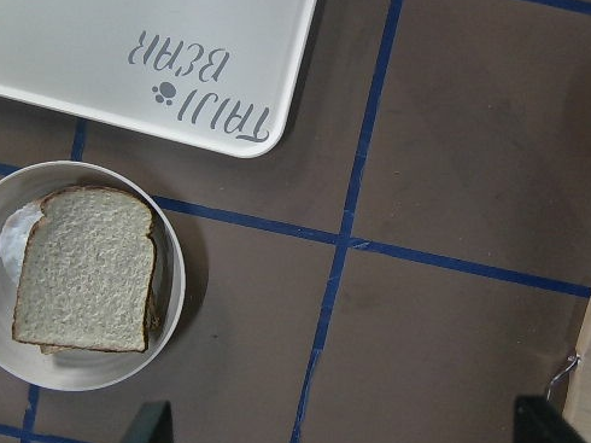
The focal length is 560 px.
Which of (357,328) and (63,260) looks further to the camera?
(357,328)

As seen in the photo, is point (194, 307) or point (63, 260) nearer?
point (63, 260)

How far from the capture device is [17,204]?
48.5 centimetres

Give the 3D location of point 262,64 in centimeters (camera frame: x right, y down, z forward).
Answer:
(-2.9, -13.5, 47.6)

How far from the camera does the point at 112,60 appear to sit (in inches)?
18.85

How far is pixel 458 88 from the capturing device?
0.476m

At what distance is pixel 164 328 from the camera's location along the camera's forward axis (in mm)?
493

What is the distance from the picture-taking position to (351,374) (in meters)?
0.510

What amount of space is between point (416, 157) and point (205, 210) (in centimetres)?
19.2

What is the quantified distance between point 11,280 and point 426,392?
0.389 meters

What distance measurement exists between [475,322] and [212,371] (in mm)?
242

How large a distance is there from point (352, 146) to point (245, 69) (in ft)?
0.375

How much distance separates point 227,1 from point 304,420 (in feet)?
1.241

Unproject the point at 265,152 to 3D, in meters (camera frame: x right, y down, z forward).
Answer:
(-0.025, -0.059, 0.475)

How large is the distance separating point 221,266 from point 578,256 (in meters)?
0.317

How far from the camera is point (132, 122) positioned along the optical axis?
1.583 ft

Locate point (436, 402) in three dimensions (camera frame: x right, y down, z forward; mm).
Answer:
(128, 165, 511)

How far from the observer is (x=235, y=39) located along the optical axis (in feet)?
1.556

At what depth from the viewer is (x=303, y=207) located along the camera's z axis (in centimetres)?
49.3

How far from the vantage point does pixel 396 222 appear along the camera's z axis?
492 mm
